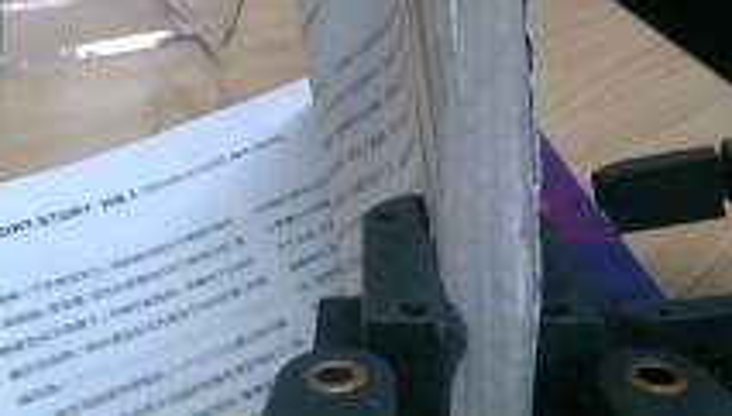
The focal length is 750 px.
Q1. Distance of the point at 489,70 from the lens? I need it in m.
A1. About 0.080 m.

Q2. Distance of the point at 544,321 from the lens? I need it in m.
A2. About 0.078 m.

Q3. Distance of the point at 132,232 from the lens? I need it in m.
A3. About 0.214 m.

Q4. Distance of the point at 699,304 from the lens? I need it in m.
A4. About 0.173 m.

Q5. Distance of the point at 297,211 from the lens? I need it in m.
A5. About 0.231 m.

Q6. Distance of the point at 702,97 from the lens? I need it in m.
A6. About 0.410 m.

